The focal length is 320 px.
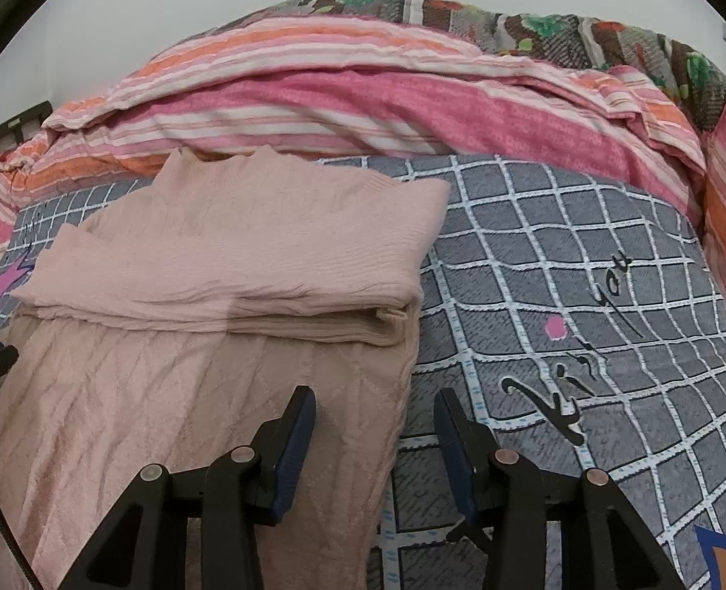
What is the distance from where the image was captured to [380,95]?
0.264 m

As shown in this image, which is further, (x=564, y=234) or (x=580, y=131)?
(x=580, y=131)

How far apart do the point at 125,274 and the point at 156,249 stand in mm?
39

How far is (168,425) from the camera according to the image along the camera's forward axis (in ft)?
0.373

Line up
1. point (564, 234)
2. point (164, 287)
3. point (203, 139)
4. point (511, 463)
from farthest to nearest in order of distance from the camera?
point (203, 139)
point (564, 234)
point (164, 287)
point (511, 463)

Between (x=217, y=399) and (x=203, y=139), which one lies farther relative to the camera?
(x=203, y=139)

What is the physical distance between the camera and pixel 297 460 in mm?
83

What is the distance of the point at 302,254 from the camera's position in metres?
0.179

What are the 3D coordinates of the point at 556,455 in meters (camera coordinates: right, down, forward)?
(0.076, 0.063, 0.097)

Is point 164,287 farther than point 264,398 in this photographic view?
Yes

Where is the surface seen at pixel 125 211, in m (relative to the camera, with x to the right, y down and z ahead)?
(-0.258, -0.095, 0.266)

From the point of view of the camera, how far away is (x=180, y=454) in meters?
0.106

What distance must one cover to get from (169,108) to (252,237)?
0.265 meters

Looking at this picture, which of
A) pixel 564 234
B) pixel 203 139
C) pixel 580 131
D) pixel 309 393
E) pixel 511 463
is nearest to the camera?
pixel 511 463

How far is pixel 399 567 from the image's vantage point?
7.2cm

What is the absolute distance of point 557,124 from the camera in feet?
0.803

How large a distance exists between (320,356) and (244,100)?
0.984 ft

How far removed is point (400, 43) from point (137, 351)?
364 millimetres

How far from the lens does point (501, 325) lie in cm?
16.4

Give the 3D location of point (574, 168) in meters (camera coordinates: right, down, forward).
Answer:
(0.217, -0.137, 0.259)

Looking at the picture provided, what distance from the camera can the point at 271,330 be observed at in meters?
0.152

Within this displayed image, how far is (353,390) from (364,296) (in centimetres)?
4.4

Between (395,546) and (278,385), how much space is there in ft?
0.267
